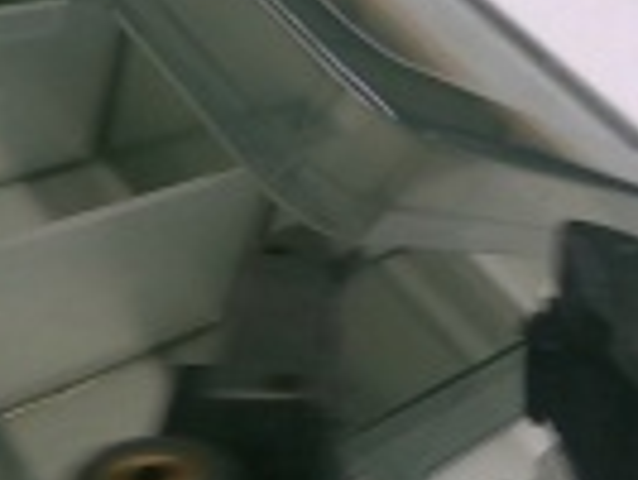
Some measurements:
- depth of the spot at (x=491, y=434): 0.147 m
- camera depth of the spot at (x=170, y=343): 0.190 m
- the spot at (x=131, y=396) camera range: 0.181 m
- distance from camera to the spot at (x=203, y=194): 0.163 m
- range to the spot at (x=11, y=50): 0.184 m
